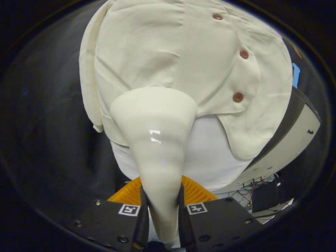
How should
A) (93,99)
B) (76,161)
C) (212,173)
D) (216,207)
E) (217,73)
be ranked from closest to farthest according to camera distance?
1. (216,207)
2. (217,73)
3. (93,99)
4. (212,173)
5. (76,161)

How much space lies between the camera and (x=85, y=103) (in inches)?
7.12

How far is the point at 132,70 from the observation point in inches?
5.14

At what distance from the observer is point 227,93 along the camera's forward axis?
135 millimetres

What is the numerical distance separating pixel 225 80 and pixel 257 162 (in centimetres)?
31.4

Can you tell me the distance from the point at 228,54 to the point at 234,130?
0.133m

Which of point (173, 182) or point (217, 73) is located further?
point (217, 73)

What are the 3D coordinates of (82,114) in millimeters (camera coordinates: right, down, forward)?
(-283, -49, 306)

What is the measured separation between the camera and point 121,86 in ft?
0.471

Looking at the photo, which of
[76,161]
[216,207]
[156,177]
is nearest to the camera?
[216,207]

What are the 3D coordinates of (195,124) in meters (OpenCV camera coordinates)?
(0.042, -0.004, 0.171)

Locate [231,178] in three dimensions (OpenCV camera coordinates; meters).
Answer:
(0.178, 0.166, 0.254)

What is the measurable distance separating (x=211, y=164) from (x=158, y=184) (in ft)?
0.525

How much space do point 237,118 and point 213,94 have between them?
58mm

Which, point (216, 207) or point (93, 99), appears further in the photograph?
point (93, 99)

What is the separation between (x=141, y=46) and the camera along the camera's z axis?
0.359 feet

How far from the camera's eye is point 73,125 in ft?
0.969

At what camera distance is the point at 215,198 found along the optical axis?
0.251 feet

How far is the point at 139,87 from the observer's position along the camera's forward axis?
14.7 cm

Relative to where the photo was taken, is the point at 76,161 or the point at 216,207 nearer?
the point at 216,207

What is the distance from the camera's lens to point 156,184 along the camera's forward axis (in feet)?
0.317

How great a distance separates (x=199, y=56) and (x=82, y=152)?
1.658 feet

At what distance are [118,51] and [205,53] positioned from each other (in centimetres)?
11.3
